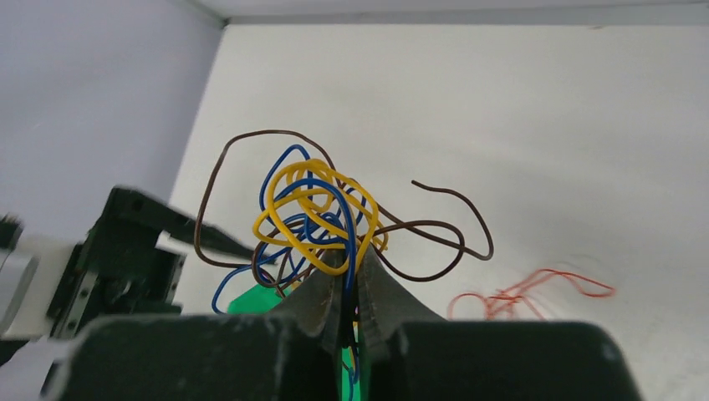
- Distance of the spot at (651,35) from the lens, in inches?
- It's roughly 12.3 in from the lens.
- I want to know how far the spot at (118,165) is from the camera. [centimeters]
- 73.9 cm or so.
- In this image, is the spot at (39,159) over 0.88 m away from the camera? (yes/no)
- no
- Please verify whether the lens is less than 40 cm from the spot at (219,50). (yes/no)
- no
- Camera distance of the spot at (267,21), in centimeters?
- Roughly 66.8 cm from the viewpoint.
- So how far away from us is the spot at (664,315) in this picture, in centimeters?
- 27.9 cm, roughly.
